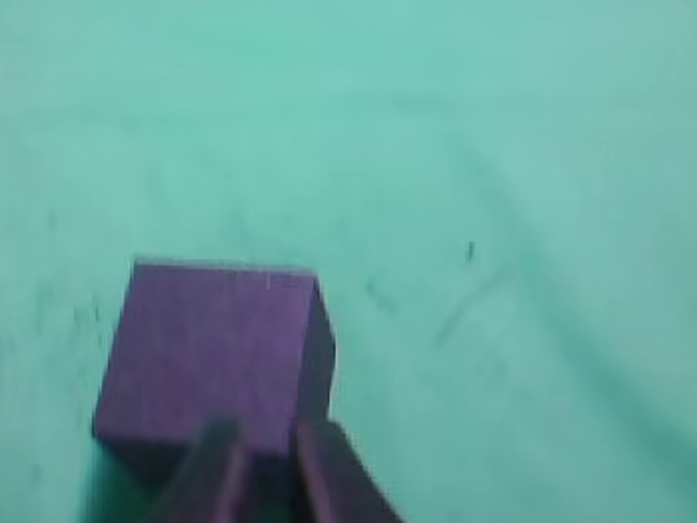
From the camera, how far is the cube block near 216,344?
27.8 cm

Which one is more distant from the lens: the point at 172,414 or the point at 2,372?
the point at 2,372

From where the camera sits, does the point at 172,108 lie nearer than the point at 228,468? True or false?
false

